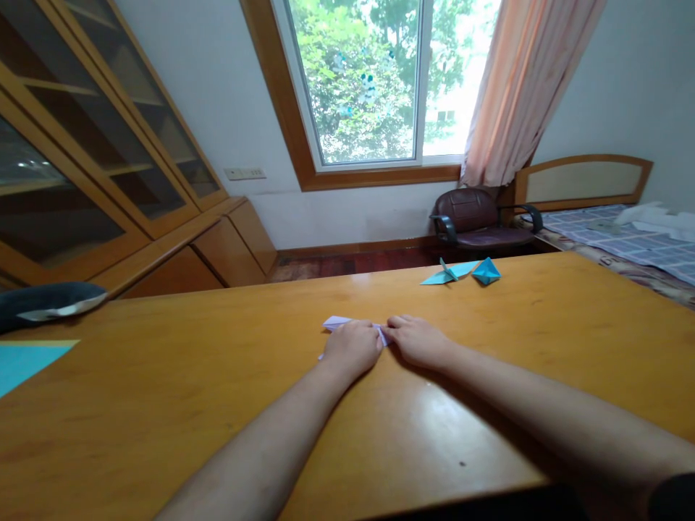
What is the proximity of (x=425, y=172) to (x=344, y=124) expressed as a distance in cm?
424.4

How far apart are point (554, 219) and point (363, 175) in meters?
1.43

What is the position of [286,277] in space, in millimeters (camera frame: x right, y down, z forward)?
(-465, 175, 1859)

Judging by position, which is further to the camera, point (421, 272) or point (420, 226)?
point (420, 226)

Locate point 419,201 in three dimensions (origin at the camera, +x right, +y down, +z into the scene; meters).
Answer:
(0.570, -0.624, 1.734)

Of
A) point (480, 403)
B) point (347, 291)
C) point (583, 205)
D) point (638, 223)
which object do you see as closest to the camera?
point (480, 403)

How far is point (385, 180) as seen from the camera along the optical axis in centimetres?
162.0

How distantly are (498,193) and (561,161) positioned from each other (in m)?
0.43

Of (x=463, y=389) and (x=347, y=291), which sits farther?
(x=347, y=291)

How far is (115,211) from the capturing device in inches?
35.85

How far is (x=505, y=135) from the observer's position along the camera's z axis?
1286mm

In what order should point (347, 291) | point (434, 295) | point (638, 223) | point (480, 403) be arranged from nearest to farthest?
point (480, 403), point (434, 295), point (347, 291), point (638, 223)

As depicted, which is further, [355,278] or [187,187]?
[187,187]

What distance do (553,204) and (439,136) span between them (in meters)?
8.17

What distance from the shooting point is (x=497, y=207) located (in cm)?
157.3

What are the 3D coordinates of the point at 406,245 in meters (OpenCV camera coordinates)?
(0.525, -0.176, 1.939)

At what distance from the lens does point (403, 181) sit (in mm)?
1626

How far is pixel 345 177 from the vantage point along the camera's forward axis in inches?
64.11

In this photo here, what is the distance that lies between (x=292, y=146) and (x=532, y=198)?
70.15 inches

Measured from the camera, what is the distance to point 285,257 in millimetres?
2094

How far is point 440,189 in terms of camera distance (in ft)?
5.42

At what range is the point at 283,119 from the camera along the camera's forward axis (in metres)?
1.37

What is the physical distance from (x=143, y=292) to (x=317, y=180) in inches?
50.24
